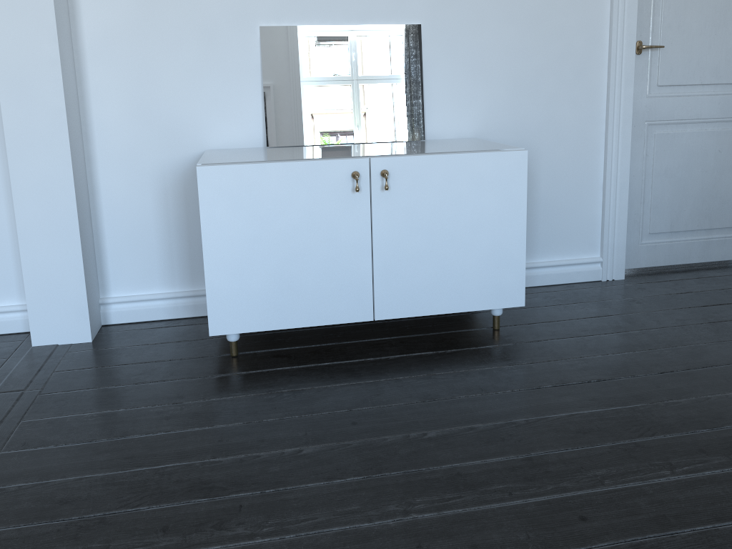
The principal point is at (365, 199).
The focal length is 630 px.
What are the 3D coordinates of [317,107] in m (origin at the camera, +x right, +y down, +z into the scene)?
(-0.21, -0.39, 2.70)

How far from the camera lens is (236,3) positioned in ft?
8.53

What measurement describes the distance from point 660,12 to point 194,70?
7.18ft

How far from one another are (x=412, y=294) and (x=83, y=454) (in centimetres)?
119

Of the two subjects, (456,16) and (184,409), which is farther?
(456,16)

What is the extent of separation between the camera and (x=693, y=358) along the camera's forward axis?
2232 millimetres

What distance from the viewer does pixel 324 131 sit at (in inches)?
107

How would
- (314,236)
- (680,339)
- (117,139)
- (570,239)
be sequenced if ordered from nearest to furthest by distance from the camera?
(314,236) → (680,339) → (117,139) → (570,239)

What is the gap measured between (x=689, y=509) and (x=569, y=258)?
1.70 meters

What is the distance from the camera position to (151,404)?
2.02m

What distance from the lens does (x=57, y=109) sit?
236 centimetres

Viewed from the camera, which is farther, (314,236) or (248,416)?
(314,236)

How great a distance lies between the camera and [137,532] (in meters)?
1.44

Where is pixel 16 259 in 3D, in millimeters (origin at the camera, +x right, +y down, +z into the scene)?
(-1453, 251, 2615)

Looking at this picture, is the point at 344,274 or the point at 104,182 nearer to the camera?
the point at 344,274

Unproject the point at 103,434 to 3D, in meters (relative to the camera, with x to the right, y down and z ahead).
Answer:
(-0.77, 0.69, 1.85)

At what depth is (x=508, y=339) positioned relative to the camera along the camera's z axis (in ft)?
8.01

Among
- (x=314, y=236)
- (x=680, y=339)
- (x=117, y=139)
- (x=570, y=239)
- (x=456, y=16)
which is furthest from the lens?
(x=570, y=239)

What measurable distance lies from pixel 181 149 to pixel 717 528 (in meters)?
2.21

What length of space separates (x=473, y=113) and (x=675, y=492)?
1.76 m

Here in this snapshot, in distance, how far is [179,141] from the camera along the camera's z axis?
2.65 m

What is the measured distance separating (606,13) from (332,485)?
7.79 feet

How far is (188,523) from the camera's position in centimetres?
146
